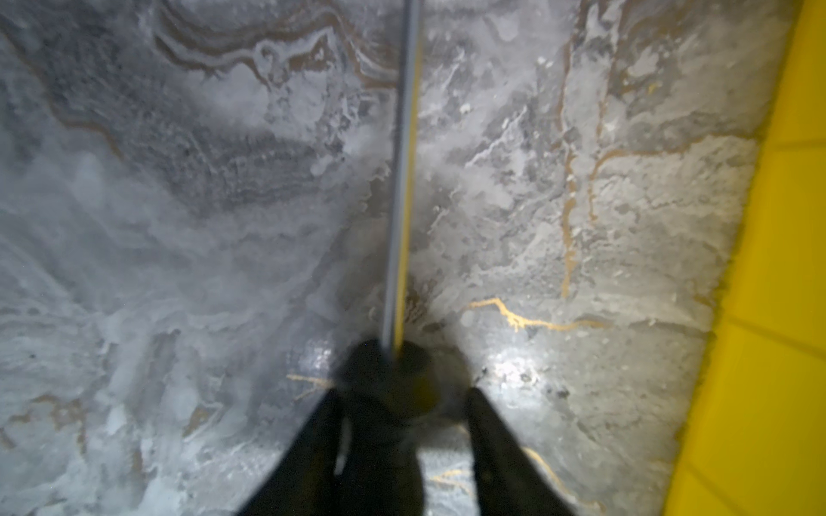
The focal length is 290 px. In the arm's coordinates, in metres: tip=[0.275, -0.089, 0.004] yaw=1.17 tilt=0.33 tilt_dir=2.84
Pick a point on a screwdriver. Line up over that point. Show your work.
Screwdriver: at (396, 268)
Going straight down, the gripper lands at: (406, 415)
Offset right in the picture ≈ -0.002 m
Offset up in the picture ≈ 0.047 m
Picture right, in the arm's axes = (cos(yaw), sin(yaw)) = (cos(1.17), sin(1.17)) = (0.390, 0.921)
Picture up, in the arm's axes = (-sin(yaw), cos(yaw)) = (-0.921, 0.390)
Move = offset right · picture right + offset up · picture up = -0.002 · (0.390, 0.921) + 0.047 · (-0.921, 0.390) = (-0.044, 0.016) m
New position = tip + move = (0.275, -0.089) + (-0.044, 0.016) = (0.231, -0.073) m
Distance to move = √((-0.044)² + 0.016²) = 0.047 m
Lined up before the move (within 0.02 m)? 0.047 ≥ 0.02, so no
